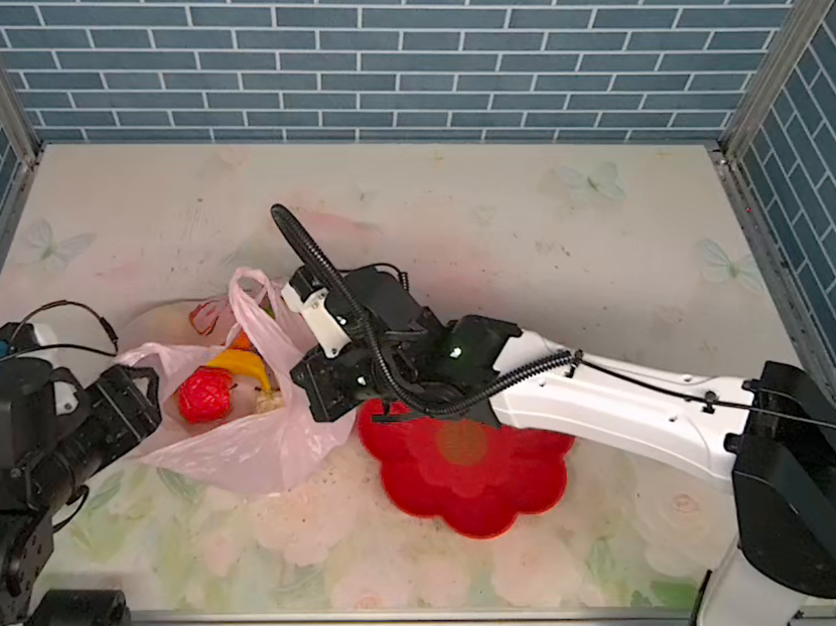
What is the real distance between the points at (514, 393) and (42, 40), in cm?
89.9
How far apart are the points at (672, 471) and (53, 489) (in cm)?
44.3
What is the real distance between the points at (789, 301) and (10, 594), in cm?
107.4
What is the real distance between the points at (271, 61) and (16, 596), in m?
0.829
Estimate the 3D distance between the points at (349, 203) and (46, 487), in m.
0.686
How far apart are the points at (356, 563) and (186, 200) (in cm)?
59.4
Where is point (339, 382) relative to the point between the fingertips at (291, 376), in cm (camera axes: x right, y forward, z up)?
5.5, -9.8, 1.6
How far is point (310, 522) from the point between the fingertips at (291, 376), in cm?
18.4
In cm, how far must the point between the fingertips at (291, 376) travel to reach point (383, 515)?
20.5
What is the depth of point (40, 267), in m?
1.081
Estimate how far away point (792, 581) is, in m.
0.480
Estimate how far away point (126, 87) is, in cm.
118.0
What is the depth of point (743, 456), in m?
0.453
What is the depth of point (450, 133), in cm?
127.1
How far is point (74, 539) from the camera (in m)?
0.837
